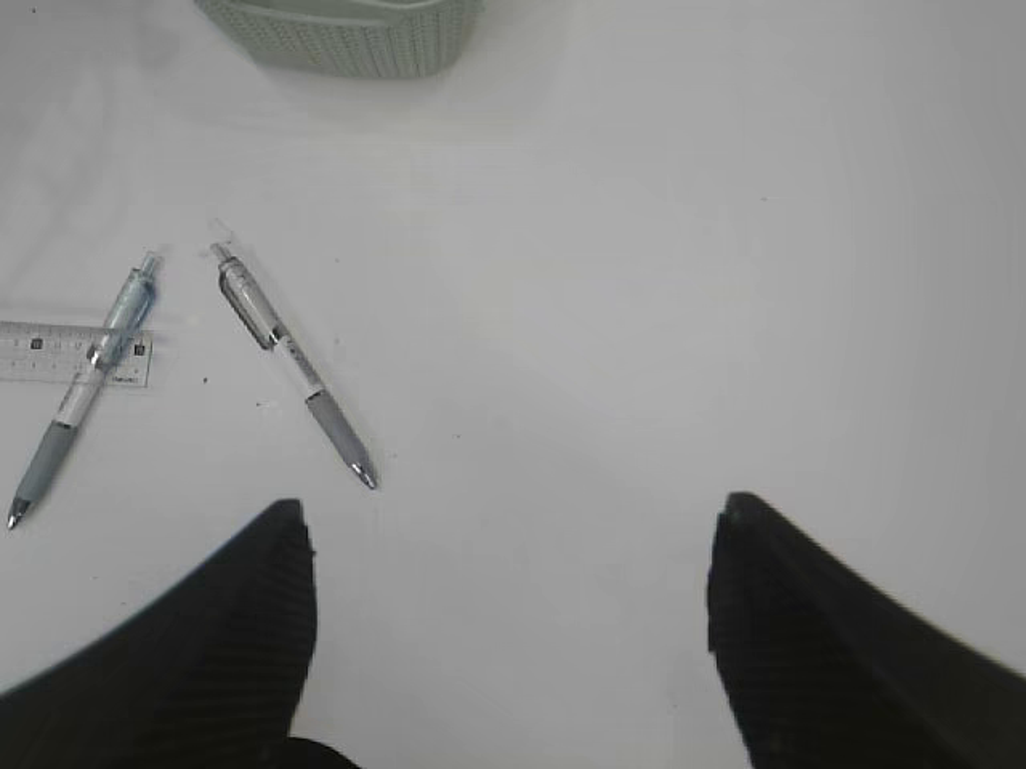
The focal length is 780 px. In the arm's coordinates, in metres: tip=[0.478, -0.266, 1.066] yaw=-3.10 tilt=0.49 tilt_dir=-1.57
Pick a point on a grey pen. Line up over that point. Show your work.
Grey pen: at (241, 289)
Where the gripper would land: (487, 438)
Error right in the picture ~ -0.125 m
Error up in the picture ~ 0.077 m
Picture right, in the arm's axes = (cos(yaw), sin(yaw)) = (cos(-3.10), sin(-3.10)) = (-0.999, -0.042)
Picture up, in the arm's axes = (-sin(yaw), cos(yaw)) = (0.042, -0.999)
Move = error right * picture right + error up * picture up = -0.125 * (-0.999, -0.042) + 0.077 * (0.042, -0.999) = (0.128, -0.072) m
Goal = tip + move = (0.478, -0.266) + (0.128, -0.072) = (0.606, -0.338) m
Distance to move = sqrt(0.128**2 + (-0.072)**2) = 0.147 m
Already lined up (within 0.02 m)? 0.147 >= 0.02, so no
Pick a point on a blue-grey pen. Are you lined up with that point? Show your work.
Blue-grey pen: at (133, 303)
Where the gripper would land: (487, 438)
Error right in the picture ~ -0.180 m
Error up in the picture ~ 0.072 m
Picture right, in the arm's axes = (cos(yaw), sin(yaw)) = (cos(-3.10), sin(-3.10)) = (-0.999, -0.042)
Picture up, in the arm's axes = (-sin(yaw), cos(yaw)) = (0.042, -0.999)
Move = error right * picture right + error up * picture up = -0.180 * (-0.999, -0.042) + 0.072 * (0.042, -0.999) = (0.183, -0.064) m
Goal = tip + move = (0.478, -0.266) + (0.183, -0.064) = (0.661, -0.330) m
Distance to move = sqrt(0.183**2 + (-0.064)**2) = 0.194 m
Lined up (within 0.02 m)? 0.194 >= 0.02, so no
